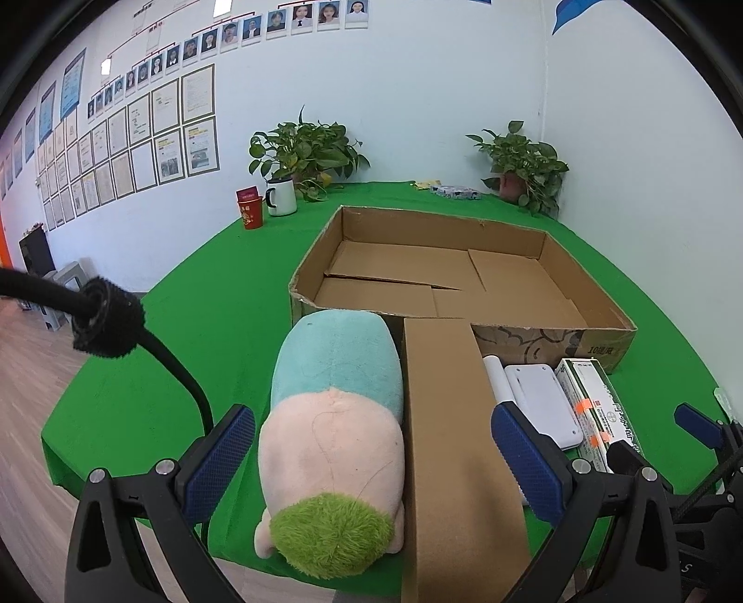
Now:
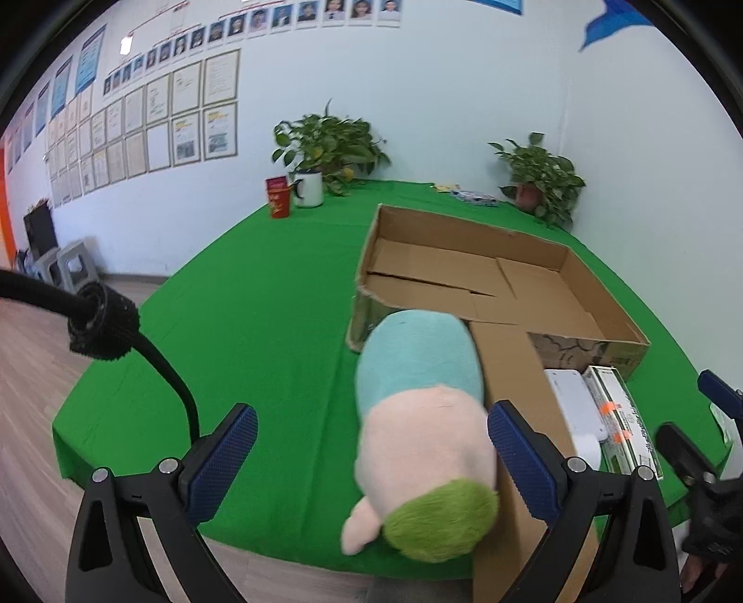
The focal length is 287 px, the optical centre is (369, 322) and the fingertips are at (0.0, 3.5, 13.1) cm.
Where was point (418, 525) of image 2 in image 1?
[287, 536]
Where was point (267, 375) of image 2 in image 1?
[214, 382]
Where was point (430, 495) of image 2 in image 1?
[299, 506]
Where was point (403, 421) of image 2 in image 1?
[288, 426]
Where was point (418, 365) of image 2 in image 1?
[314, 368]
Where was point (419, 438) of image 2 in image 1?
[299, 444]
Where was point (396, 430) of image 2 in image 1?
[281, 435]
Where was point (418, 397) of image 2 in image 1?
[307, 401]
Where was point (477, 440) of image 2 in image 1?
[368, 450]
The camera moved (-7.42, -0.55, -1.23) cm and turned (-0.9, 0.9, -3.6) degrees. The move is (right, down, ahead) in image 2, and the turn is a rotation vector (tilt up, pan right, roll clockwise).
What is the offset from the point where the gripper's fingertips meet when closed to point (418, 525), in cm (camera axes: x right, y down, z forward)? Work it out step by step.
Same point in image 1: (287, 536)
Lens distortion: too large to triangulate
Depth ~ 12.2 cm
Right of the camera ~ 2.6 cm
Down from the camera ~ 10.7 cm
Offset = (right, down, depth) - fingertips = (2.6, 10.7, 12.2) - (0.0, 3.5, 13.1) = (2.6, 7.2, -0.9) cm
Between the fingers? no
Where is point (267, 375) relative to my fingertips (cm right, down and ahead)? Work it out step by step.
Same point in image 1: (214, 382)
Lens distortion: too large to triangulate
Depth ~ 30.2 cm
Right of the camera ~ -11.4 cm
Down from the camera ~ 6.0 cm
Offset = (right, down, depth) - fingertips = (-11.4, 6.0, 30.2) - (0.0, 3.5, 13.1) = (-11.4, 2.5, 17.1) cm
Between the fingers? no
